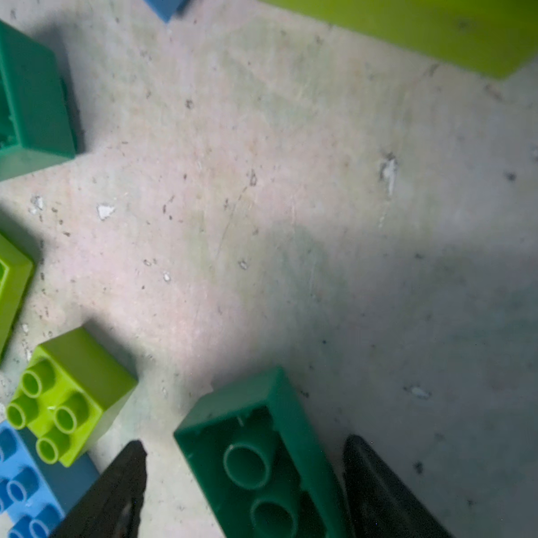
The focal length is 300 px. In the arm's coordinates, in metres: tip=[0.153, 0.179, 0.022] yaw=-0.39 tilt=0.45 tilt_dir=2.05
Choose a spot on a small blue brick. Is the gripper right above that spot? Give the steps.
Small blue brick: pixel (36, 490)
Spot straight below the gripper: (237, 455)
Offset right in the image ≈ -0.080 m
Offset up in the image ≈ -0.030 m
Image right, in the arm's axes = (cos(yaw), sin(yaw)) = (cos(-0.39), sin(-0.39)) = (0.925, -0.380)
Image up, in the arm's axes = (-sin(yaw), cos(yaw)) = (0.380, 0.925)
Move = offset right · image right + offset up · image up = -0.080 · (0.925, -0.380) + (-0.030) · (0.380, 0.925) = (-0.085, 0.003) m
New position = tip + move = (0.153, 0.179) + (-0.085, 0.003) = (0.068, 0.182) m
Distance to move = √((-0.085)² + 0.003²) = 0.085 m
Lined up (within 0.02 m)? 0.085 ≥ 0.02, so no
